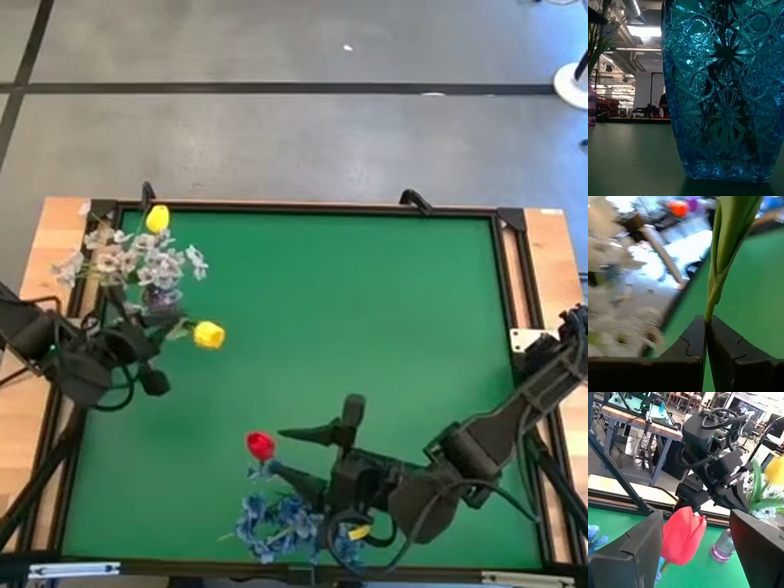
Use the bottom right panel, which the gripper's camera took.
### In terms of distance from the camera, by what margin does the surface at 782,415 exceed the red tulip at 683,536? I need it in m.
approx. 3.44 m

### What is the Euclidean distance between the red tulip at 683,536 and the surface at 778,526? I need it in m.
approx. 3.28 m

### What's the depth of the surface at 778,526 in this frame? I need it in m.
approx. 2.99 m

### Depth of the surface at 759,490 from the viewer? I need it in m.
approx. 0.36 m

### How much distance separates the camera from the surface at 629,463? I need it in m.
approx. 2.37 m

